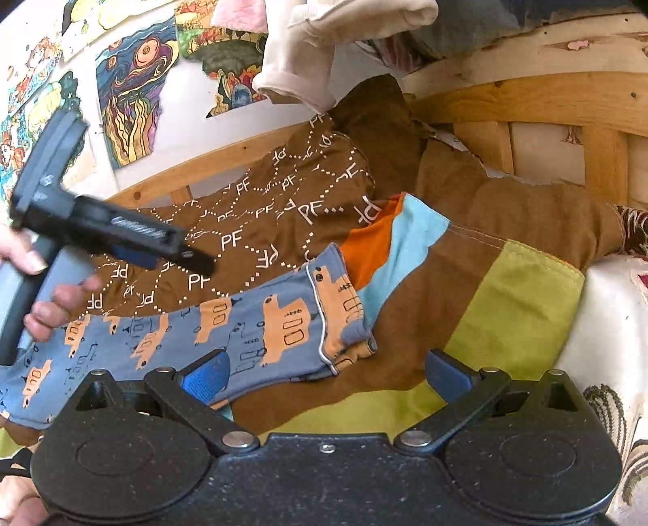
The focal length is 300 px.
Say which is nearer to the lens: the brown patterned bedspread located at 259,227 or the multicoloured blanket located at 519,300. the multicoloured blanket
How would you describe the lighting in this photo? Bright and fairly even.
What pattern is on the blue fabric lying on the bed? It has a pattern of orange and darker blue animal-like figures.
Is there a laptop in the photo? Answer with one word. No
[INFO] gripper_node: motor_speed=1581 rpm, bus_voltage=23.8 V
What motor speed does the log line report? The log line reports a motor speed of 1581 rpm.
